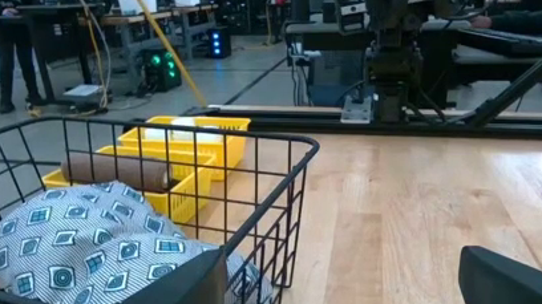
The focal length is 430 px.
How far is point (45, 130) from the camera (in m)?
3.576
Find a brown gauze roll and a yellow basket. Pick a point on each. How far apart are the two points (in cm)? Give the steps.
Brown gauze roll: pixel (90, 170), depth ~ 44.7 cm
Yellow basket: pixel (182, 193), depth ~ 45.6 cm
Gap across the image ~ 9.7 cm
Depth gap = 45.6 - 44.7 = 0.9 cm
Total distance = sqrt(gap across the image**2 + depth gap**2) = sqrt(9.7**2 + 0.9**2) = 9.7 cm
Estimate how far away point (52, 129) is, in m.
3.616
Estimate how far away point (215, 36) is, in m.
5.819
